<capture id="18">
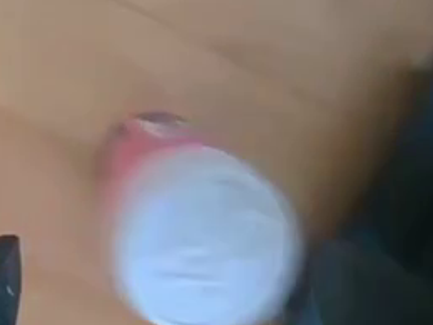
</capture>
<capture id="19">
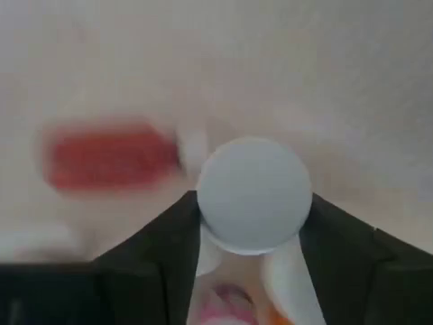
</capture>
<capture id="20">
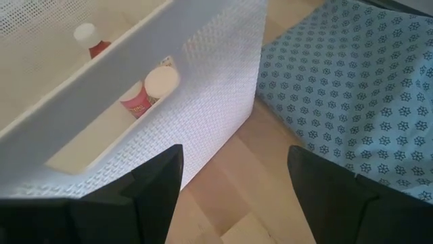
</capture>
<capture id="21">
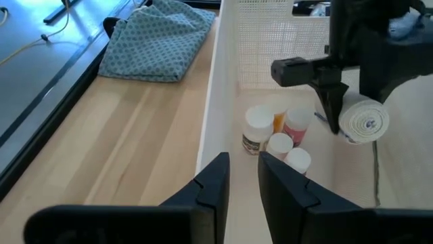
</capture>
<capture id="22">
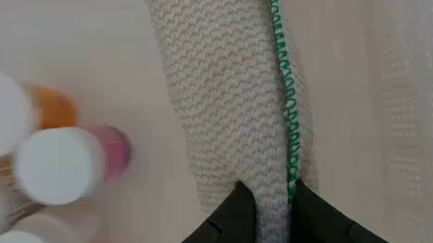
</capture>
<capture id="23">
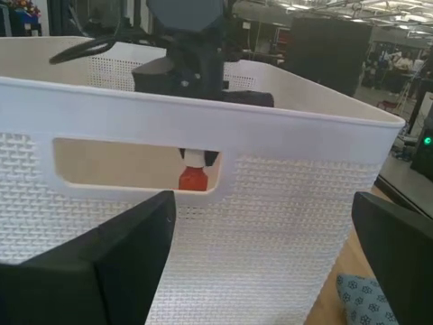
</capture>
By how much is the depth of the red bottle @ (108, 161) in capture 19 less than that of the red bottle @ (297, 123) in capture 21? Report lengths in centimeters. 12.5
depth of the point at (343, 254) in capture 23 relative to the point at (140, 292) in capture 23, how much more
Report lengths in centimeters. 30.7
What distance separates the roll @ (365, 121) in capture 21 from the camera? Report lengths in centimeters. 24.3
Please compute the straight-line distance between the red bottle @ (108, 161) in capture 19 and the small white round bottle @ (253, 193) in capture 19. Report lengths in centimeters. 14.8
